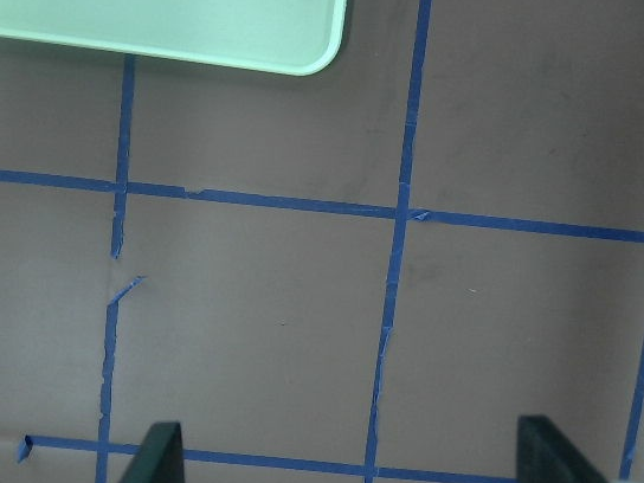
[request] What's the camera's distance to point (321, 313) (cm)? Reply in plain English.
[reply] The distance between the lens and point (321, 313) is 48.7 cm.
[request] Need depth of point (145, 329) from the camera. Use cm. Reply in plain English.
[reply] The range from the camera to point (145, 329) is 48.2 cm.
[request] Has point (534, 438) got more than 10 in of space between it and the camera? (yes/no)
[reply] no
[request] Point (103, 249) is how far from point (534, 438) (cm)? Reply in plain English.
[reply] Taking depth into account, point (534, 438) and point (103, 249) are 41.6 cm apart.
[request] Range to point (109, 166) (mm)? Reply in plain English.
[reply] From the viewpoint of this photo, point (109, 166) is 464 mm away.
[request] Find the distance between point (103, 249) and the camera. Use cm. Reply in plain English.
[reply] The camera is separated from point (103, 249) by 47.2 cm.
